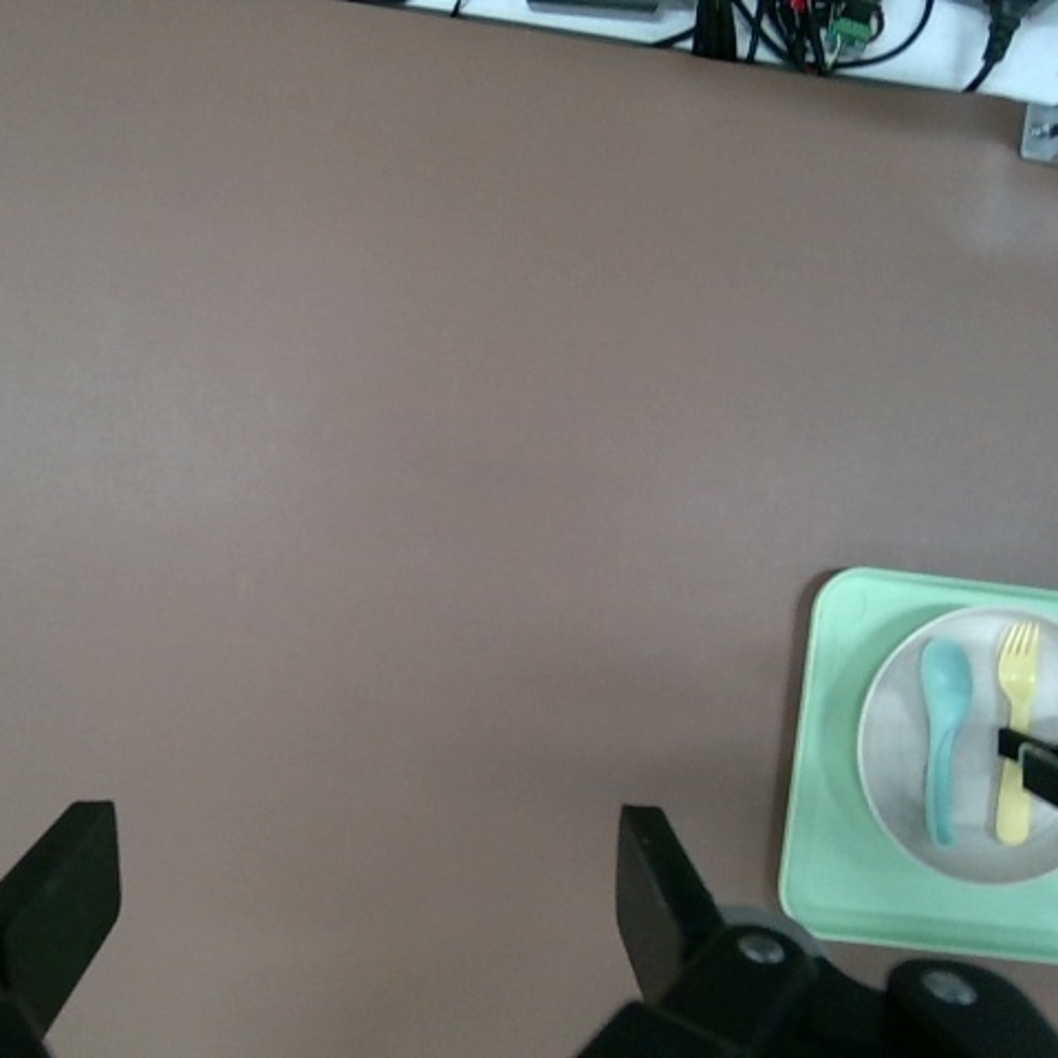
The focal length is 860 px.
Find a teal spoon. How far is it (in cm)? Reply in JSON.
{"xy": [946, 673], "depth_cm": 59.9}
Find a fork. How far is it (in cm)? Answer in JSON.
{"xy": [1019, 651], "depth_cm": 60.5}
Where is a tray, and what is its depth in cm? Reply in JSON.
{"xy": [851, 887], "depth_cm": 60.9}
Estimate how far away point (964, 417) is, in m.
0.623
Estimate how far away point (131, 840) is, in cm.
59.1
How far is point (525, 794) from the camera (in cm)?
60.4
